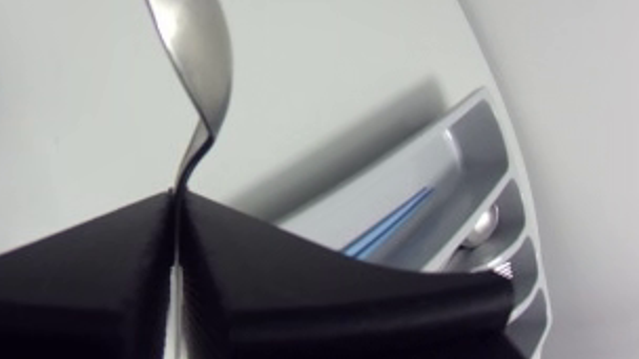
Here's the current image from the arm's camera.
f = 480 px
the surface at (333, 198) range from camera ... 286 mm
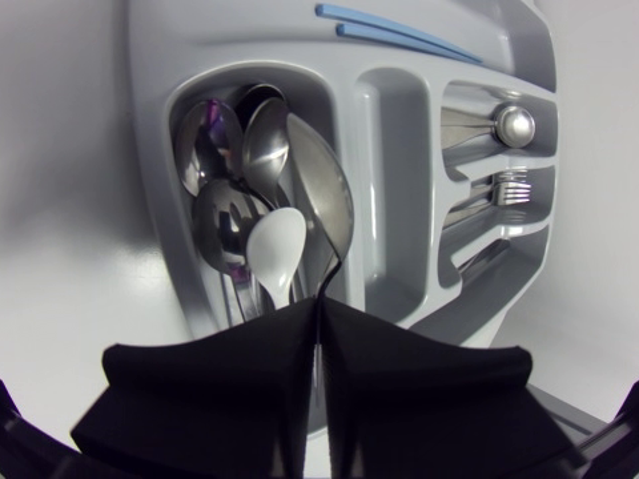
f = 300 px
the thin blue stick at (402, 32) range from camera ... 148 mm
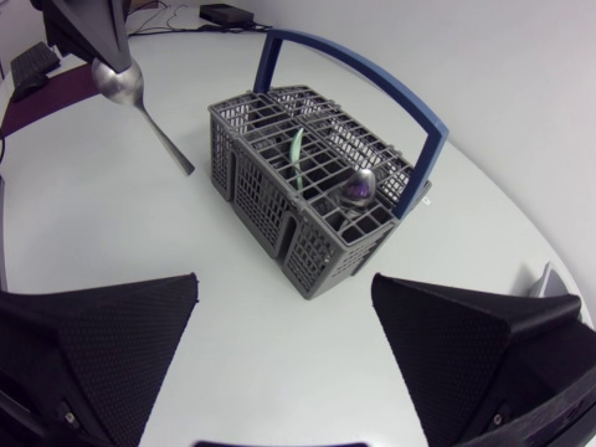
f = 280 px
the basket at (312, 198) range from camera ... 246 mm
